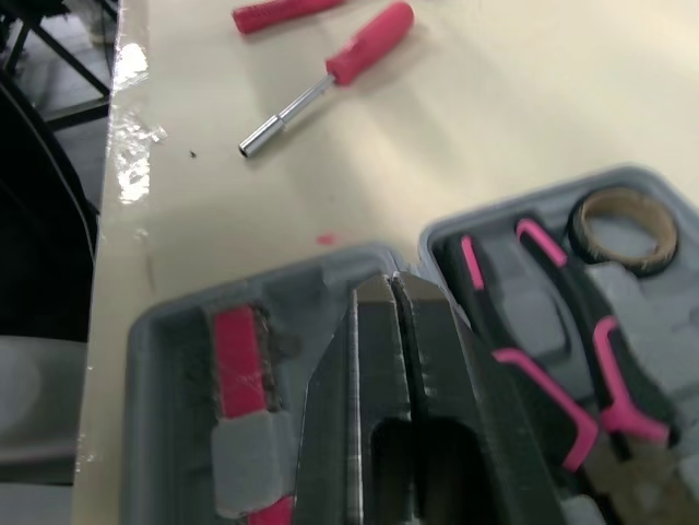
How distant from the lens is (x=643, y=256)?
0.171 meters

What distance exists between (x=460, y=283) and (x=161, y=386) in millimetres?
128

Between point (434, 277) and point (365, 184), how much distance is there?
0.081 m

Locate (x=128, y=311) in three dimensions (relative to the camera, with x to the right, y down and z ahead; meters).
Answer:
(-0.109, 0.022, 0.209)

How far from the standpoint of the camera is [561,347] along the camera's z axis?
0.509ft

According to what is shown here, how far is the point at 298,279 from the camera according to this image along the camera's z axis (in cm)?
18.3

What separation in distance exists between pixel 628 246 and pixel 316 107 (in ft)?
0.645

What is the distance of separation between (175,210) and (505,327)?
0.188 metres

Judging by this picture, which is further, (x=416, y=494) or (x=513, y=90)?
(x=513, y=90)

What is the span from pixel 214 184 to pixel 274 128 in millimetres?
51

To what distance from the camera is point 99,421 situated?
179 mm

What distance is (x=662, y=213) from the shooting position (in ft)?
0.595

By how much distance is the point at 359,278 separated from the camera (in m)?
0.179

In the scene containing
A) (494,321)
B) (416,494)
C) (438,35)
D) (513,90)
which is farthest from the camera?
(438,35)

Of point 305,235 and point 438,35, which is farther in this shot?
point 438,35

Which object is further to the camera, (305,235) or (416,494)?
(305,235)

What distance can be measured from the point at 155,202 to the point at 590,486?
0.817 ft

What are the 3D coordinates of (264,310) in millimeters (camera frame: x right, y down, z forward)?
(-36, 19, 182)

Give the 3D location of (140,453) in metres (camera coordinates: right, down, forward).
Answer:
(-0.075, 0.067, 0.151)

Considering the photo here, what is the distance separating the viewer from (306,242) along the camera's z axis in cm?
21.6

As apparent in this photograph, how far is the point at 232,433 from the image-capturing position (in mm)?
151

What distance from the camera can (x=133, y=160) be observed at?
0.278 meters

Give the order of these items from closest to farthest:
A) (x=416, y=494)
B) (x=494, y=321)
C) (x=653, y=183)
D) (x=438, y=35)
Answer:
(x=416, y=494)
(x=494, y=321)
(x=653, y=183)
(x=438, y=35)
